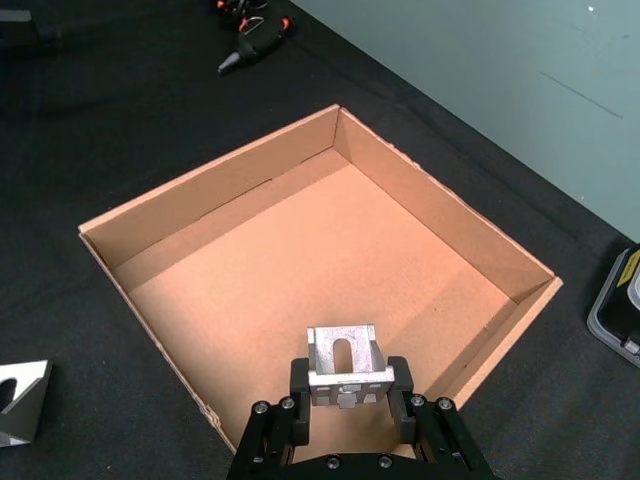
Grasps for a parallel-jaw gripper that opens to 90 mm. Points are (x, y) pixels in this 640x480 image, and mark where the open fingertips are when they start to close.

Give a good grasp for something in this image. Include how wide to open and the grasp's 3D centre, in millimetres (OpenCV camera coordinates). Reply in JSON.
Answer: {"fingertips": [[161, 396], [203, 365]], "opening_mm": 25, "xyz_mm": [-71, 73, 204]}

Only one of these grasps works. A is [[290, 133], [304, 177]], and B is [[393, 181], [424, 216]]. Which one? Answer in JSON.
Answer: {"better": "A", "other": "too_narrow"}

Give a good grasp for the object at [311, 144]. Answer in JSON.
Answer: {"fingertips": [[424, 384], [459, 426]]}

